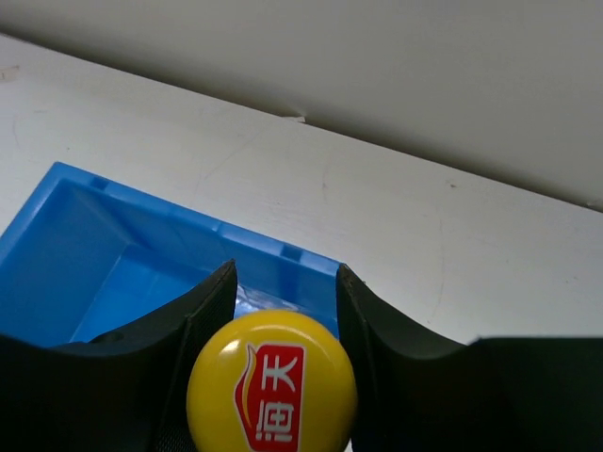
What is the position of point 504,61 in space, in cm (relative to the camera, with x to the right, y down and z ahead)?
(15.6, -13.1, 28.0)

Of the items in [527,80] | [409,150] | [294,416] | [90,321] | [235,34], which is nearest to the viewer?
[294,416]

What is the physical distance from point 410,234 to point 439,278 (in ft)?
0.160

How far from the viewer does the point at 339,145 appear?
395 millimetres

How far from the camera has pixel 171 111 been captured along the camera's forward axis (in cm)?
40.2

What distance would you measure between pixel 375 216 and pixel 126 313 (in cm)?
24.4

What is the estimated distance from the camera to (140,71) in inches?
17.36

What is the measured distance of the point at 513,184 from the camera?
397 millimetres

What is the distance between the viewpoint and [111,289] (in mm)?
322

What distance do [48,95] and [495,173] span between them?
0.496 metres

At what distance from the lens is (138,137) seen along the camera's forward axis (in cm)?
38.7

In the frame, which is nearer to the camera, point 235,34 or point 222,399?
point 222,399

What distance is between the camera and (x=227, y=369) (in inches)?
2.91

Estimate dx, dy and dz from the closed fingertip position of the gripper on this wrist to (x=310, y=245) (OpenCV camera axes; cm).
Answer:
(1.4, -0.4, 20.0)

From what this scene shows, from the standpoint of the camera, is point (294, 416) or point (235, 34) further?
point (235, 34)

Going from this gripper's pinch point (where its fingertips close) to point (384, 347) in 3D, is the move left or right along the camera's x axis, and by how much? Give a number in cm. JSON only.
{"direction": "right", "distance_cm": 2.2}

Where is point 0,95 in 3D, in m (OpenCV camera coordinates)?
(-0.330, -0.149, 0.400)

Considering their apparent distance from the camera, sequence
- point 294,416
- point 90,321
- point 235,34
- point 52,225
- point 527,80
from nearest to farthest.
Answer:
point 294,416 → point 52,225 → point 527,80 → point 90,321 → point 235,34

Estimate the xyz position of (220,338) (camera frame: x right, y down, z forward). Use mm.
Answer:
(-18, 23, 80)

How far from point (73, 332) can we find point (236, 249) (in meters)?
0.176

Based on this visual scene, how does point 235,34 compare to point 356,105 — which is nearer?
point 235,34

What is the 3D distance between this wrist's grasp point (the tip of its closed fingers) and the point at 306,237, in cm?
20.4

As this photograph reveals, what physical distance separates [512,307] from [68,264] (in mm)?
375

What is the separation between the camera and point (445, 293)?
338 millimetres

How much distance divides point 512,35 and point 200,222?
0.837 feet

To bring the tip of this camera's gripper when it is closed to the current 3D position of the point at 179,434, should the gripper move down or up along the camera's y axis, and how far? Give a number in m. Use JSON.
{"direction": "down", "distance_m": 0.029}

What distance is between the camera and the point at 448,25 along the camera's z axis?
0.888 feet
